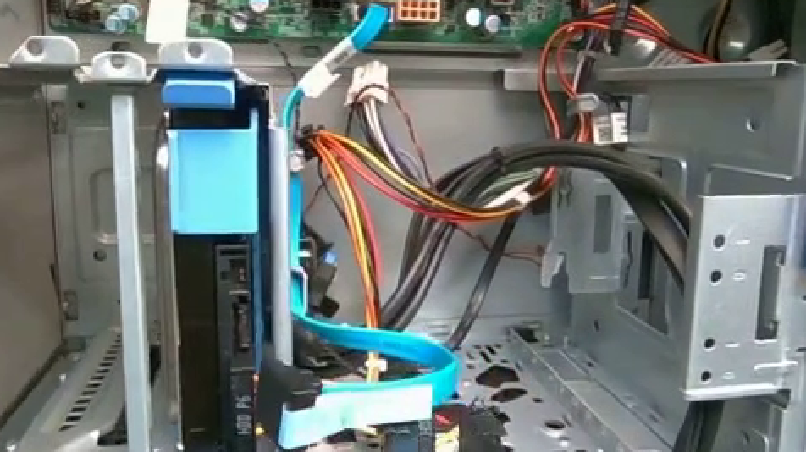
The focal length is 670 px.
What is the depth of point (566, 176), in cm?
28.8
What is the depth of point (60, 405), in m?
0.232
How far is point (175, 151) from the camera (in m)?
0.163
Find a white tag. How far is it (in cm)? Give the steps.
Position in the image: (166, 14)
Edge pixels: (147, 14), (187, 20)
Span in pixels = √((187 − 147)² + (20 − 14)²) = 40 px
Actual span ≈ 1.4 cm
Distance = focal length × actual span ÷ span in pixels = 670 × 1.4 ÷ 40 = 23.4 cm
